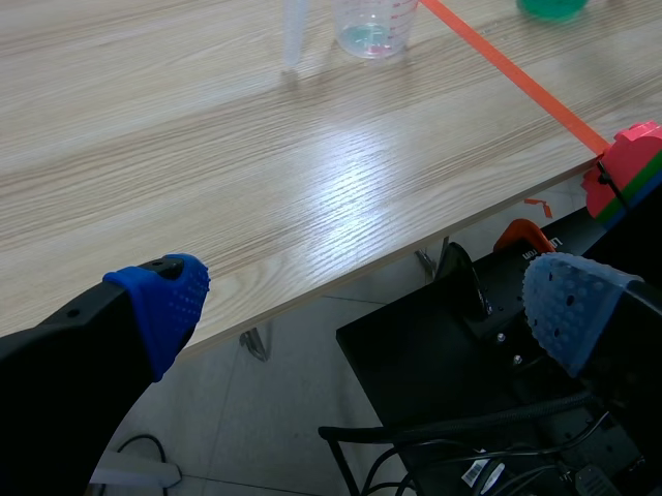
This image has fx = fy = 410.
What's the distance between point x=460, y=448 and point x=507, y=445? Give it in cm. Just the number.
4.8
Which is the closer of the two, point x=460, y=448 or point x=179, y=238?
point x=179, y=238
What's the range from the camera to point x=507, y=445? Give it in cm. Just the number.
41.4
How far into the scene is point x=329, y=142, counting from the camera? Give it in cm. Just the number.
34.2
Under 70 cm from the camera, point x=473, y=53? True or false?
True
